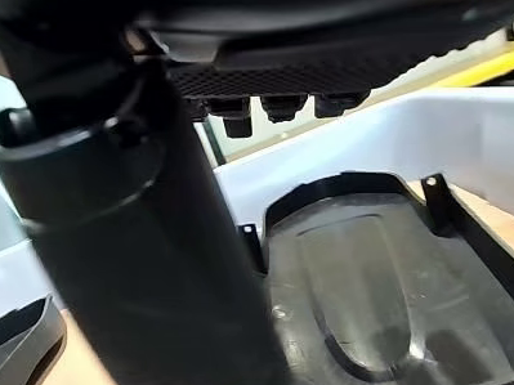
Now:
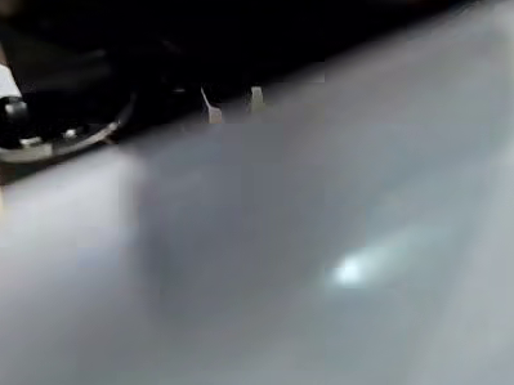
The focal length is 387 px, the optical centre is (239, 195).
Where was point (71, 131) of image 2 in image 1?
moved
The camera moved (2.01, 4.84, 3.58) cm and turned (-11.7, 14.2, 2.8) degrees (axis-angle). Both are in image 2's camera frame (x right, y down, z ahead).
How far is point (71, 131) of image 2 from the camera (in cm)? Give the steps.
Same point in image 1: it moved, so can't triangulate
Estimated depth ~ 7.7 cm
